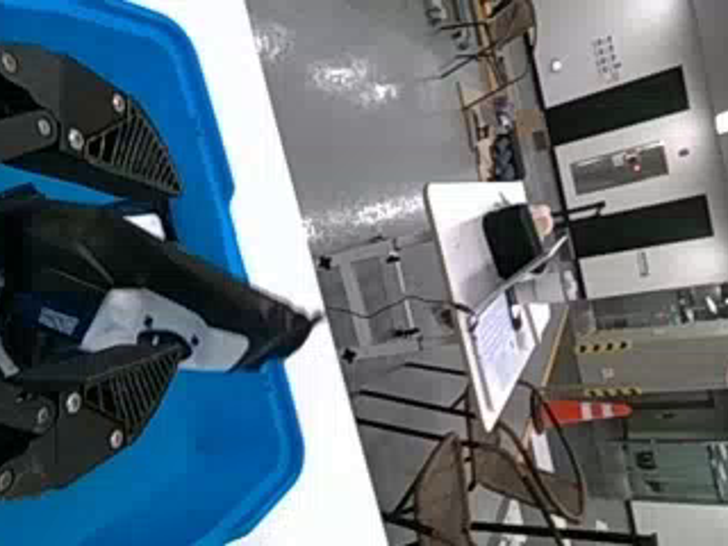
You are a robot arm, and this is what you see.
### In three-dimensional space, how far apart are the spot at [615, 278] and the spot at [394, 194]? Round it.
6.3 m

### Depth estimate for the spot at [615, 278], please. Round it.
7.9 m

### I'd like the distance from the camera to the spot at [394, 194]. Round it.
2.9 m

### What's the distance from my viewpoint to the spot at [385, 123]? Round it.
2.9 m

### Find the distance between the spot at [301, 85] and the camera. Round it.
2.3 m

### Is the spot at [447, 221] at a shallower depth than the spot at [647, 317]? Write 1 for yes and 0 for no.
1

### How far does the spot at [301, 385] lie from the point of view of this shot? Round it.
0.5 m

